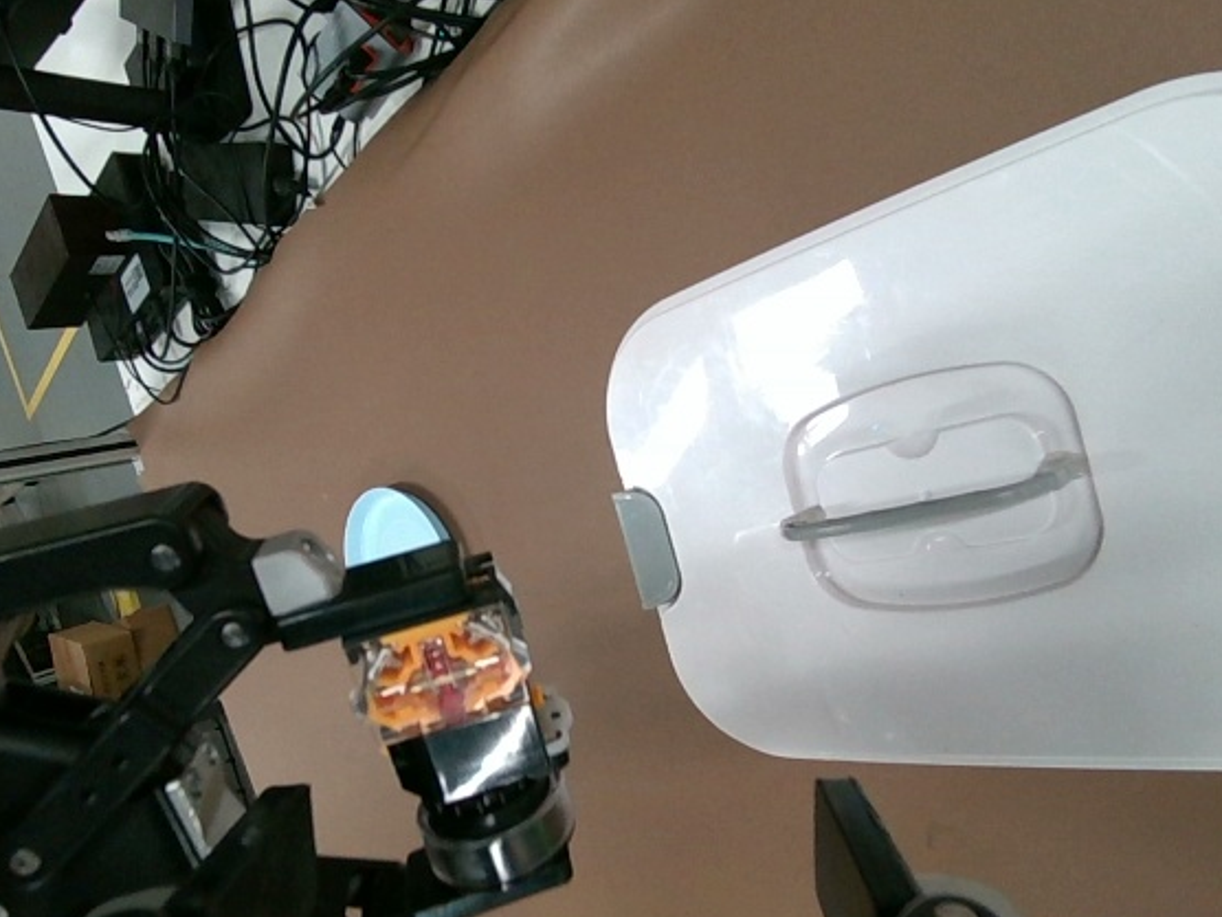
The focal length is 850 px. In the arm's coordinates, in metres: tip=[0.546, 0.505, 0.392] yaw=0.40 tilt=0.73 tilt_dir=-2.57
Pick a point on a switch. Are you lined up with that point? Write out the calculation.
Switch: at (451, 706)
Going straight down, the gripper lands at: (983, 527)
Error right in the image ≈ -0.079 m
Error up in the image ≈ -0.022 m
Image right, in the arm's axes = (cos(yaw), sin(yaw)) = (cos(0.40), sin(0.40)) = (0.921, 0.389)
Image up, in the arm's axes = (-sin(yaw), cos(yaw)) = (-0.389, 0.921)
Move = error right × image right + error up × image up = -0.079 × (0.921, 0.389) + (-0.022) × (-0.389, 0.921) = (-0.064, -0.051) m
Target = tip + move = (0.546, 0.505) + (-0.064, -0.051) = (0.482, 0.454) m
Distance to move = √((-0.064)² + (-0.051)²) = 0.082 m
Lined up (within 0.02 m)? 0.082 ≥ 0.02, so no
